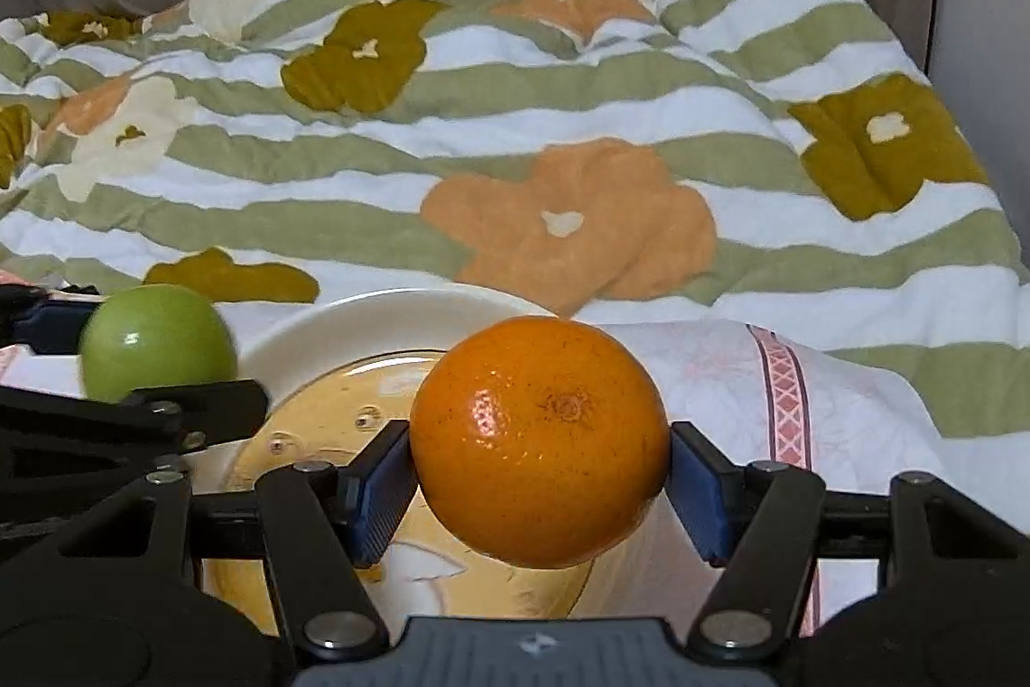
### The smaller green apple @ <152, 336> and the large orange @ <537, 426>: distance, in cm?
Looks like 12.3 cm.

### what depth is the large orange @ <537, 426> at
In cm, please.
Close to 12.0 cm.

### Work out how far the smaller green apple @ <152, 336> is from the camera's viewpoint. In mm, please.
172 mm or so.

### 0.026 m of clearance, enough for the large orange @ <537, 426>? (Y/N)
N

